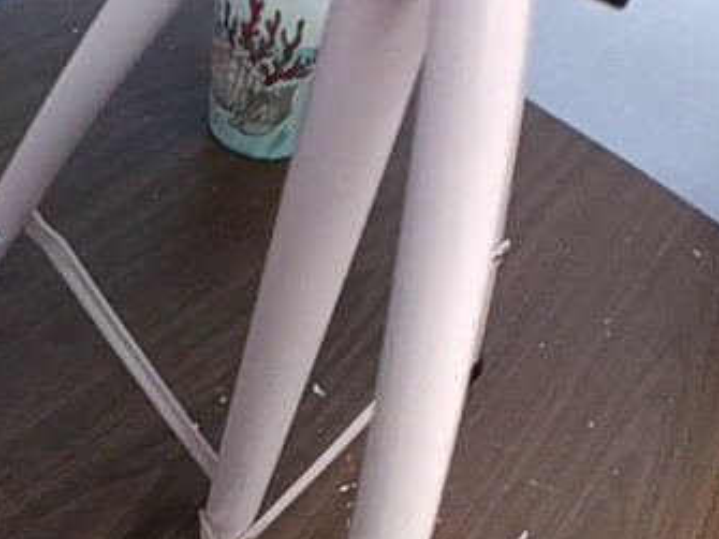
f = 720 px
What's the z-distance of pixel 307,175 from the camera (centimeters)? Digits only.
14.8

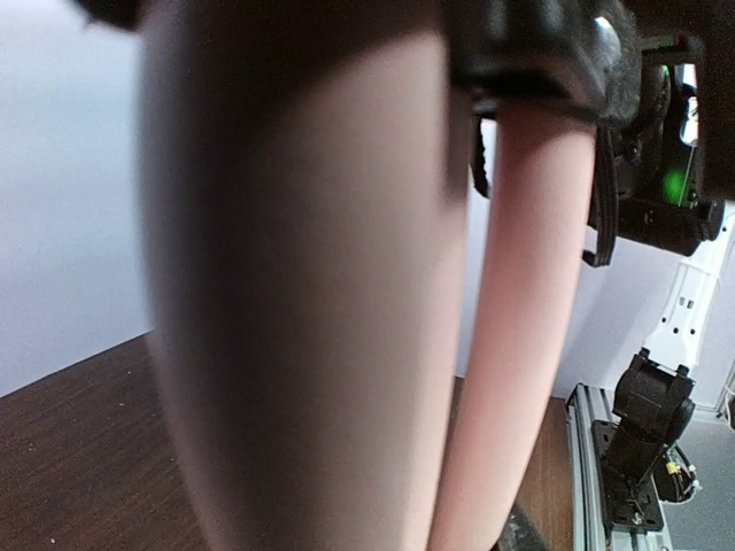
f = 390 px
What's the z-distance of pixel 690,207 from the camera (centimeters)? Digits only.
14.0

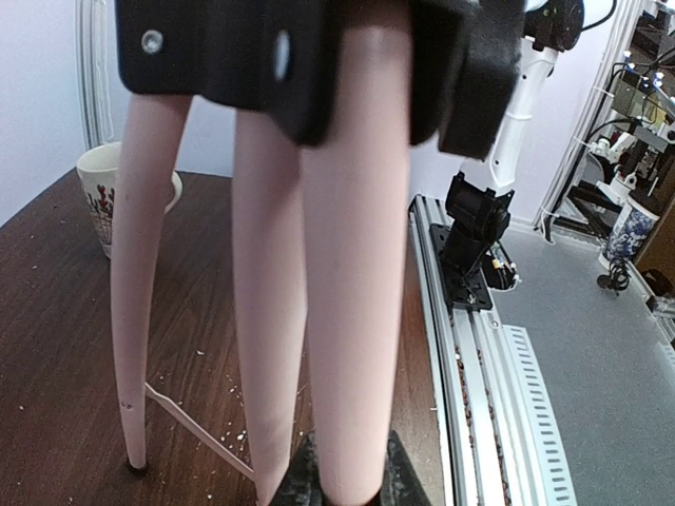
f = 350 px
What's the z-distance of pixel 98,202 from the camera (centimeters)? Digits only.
34.3

